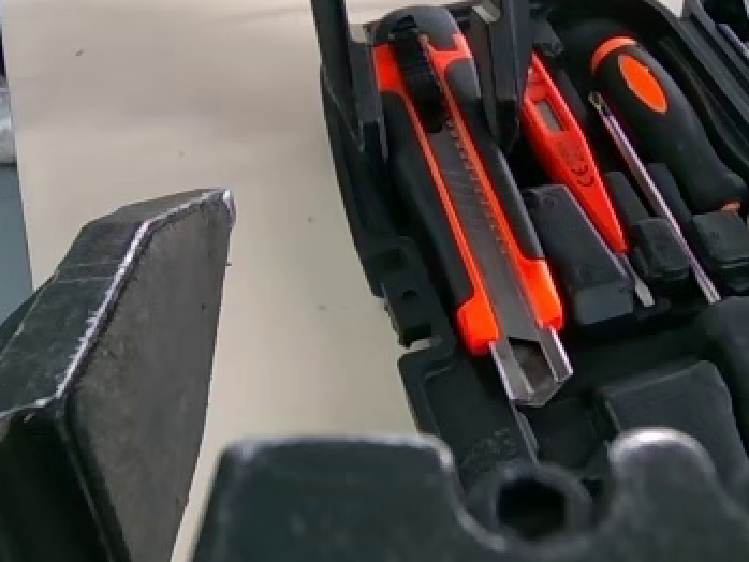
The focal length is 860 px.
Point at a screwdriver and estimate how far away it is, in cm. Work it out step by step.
Position in the image: (636, 84)
Edges: (638, 147), (693, 110)
Apparent size = √((693 − 638)² + (147 − 110)²) = 66 px
Physical size ≈ 2.2 cm
Depth = focal length × physical size / apparent size = 860 × 2.2 / 66 = 28.7 cm
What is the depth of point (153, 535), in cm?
7.1
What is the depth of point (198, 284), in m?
0.090
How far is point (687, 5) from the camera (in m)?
0.322
